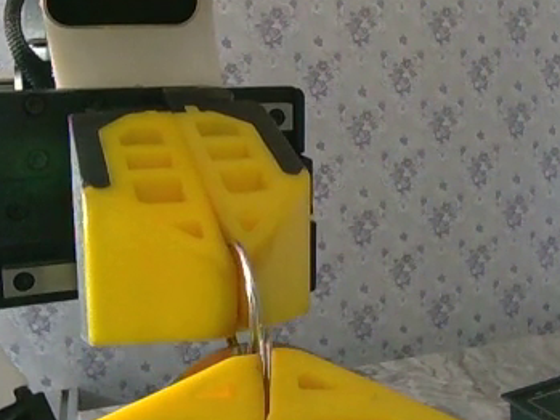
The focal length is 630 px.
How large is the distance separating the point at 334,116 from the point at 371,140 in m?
0.061

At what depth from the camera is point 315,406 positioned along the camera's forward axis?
77 mm

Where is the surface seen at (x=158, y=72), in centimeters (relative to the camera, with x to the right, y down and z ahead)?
(-3.7, -4.2, 18.8)

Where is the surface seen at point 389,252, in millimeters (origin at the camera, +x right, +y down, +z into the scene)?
(144, 55, 847)

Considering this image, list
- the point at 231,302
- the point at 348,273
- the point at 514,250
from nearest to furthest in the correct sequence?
1. the point at 231,302
2. the point at 348,273
3. the point at 514,250

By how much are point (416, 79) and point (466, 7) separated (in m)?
0.118

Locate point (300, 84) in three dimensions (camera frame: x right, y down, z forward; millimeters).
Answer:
(25, -155, 763)

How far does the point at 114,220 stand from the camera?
11.8 cm

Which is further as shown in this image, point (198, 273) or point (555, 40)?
point (555, 40)

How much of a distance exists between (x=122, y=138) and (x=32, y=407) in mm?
343

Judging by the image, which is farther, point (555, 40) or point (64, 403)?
point (555, 40)

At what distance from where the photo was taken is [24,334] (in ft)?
2.376

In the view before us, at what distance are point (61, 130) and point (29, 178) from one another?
1.6 centimetres

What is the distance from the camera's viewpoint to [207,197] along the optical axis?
0.426 ft

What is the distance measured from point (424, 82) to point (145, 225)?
2.452 ft

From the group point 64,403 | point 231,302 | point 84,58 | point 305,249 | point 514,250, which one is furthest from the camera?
point 514,250

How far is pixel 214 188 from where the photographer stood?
132mm

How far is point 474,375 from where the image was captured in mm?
769

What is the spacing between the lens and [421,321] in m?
0.884

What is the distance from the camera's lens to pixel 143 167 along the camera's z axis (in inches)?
5.47

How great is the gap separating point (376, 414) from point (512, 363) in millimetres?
791

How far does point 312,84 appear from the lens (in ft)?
2.517

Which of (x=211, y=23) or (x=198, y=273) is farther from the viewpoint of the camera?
(x=211, y=23)
